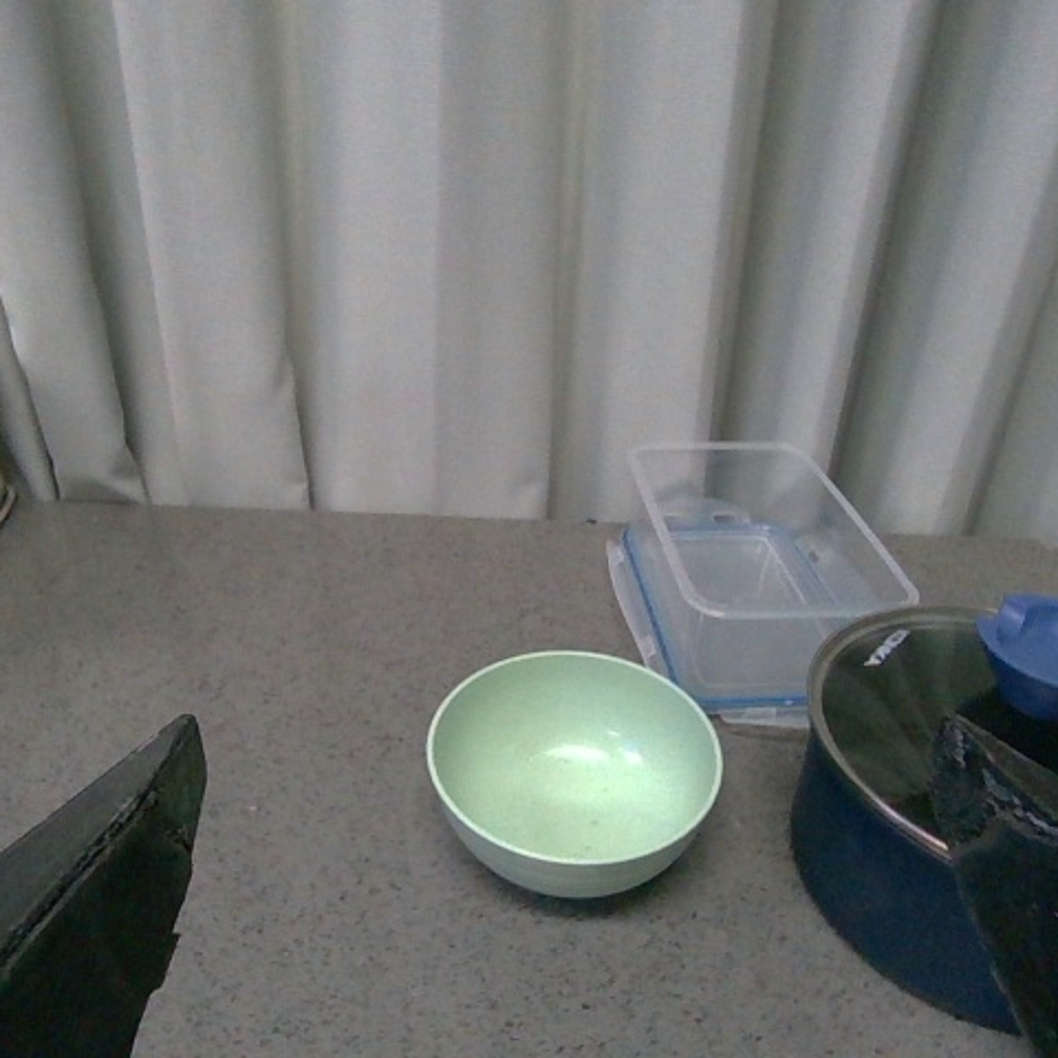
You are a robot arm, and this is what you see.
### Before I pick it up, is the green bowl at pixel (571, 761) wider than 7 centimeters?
yes

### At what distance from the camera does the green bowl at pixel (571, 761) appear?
45.8 centimeters

